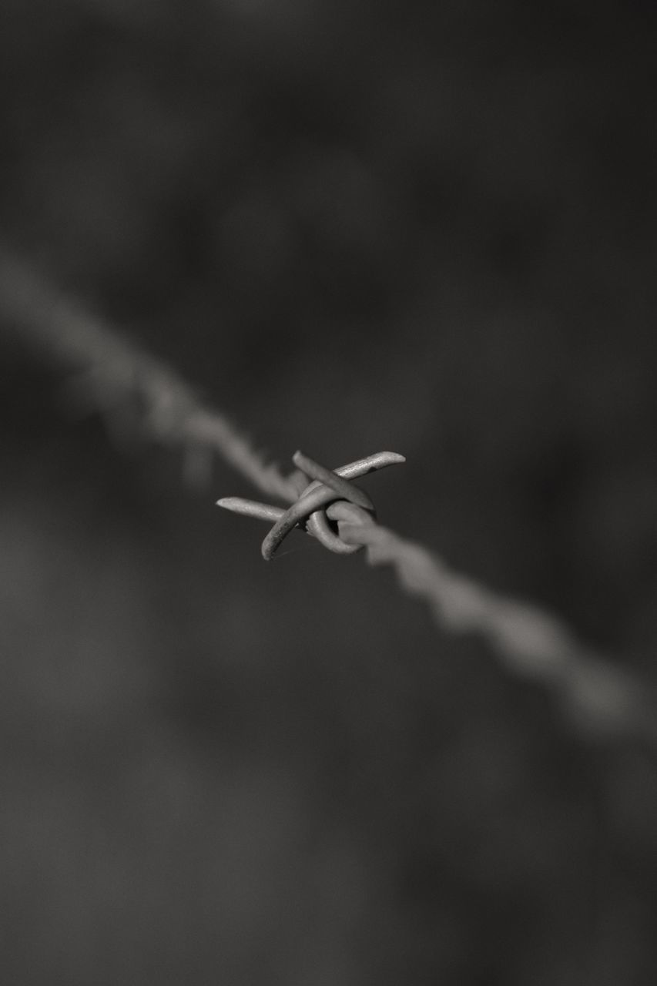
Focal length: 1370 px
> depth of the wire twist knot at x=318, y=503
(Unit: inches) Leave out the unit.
9.0
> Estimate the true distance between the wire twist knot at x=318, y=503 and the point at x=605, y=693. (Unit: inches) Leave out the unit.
2.6
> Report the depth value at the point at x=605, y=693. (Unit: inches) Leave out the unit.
7.1
